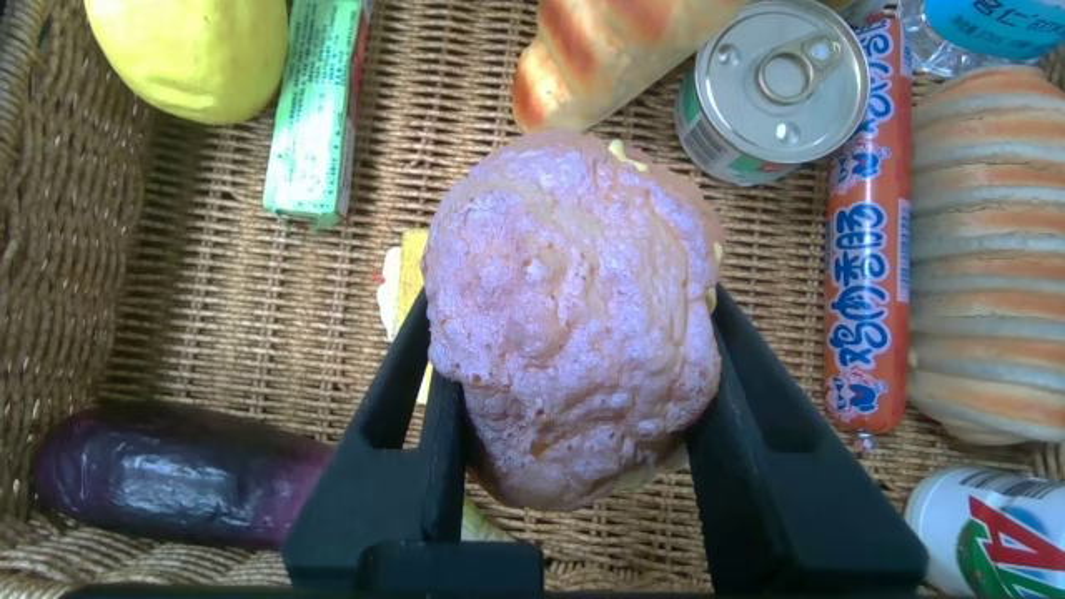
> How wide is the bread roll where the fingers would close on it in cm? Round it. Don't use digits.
four centimetres
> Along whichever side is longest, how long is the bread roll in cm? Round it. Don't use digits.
six centimetres
